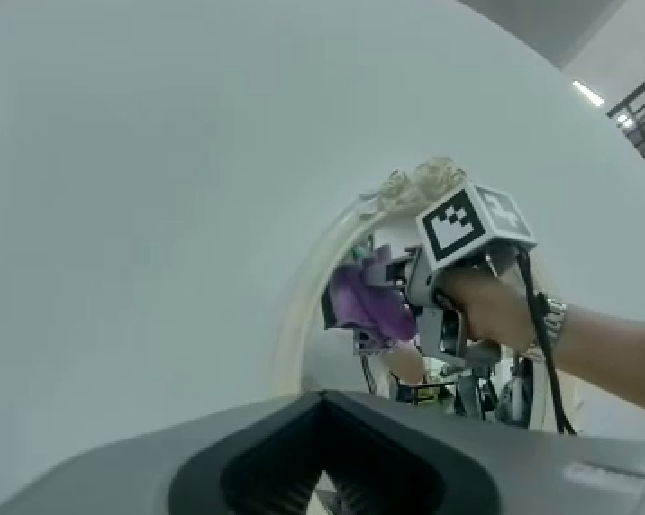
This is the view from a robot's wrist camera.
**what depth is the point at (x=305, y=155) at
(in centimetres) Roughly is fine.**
42 cm

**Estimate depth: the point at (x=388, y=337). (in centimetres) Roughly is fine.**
35 cm

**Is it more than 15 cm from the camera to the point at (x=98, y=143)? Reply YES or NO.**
YES

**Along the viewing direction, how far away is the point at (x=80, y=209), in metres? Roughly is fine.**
0.33 m

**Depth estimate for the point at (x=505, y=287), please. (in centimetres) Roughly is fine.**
22 cm

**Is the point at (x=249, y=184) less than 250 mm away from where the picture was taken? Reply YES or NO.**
NO

